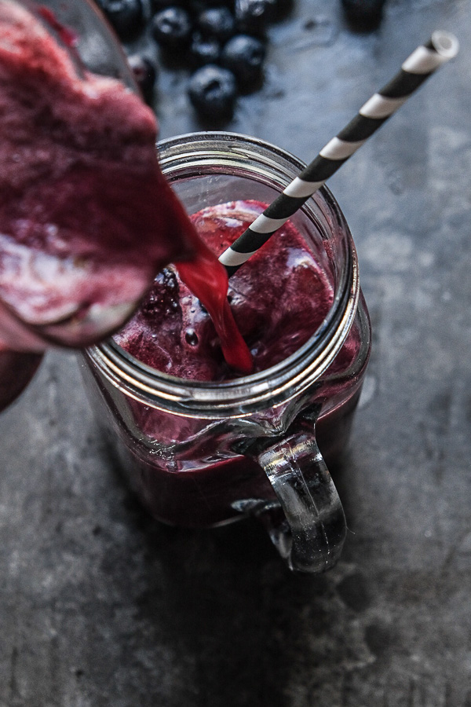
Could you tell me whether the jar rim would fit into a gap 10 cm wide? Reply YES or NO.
YES
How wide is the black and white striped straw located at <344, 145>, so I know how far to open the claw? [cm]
0.6 cm
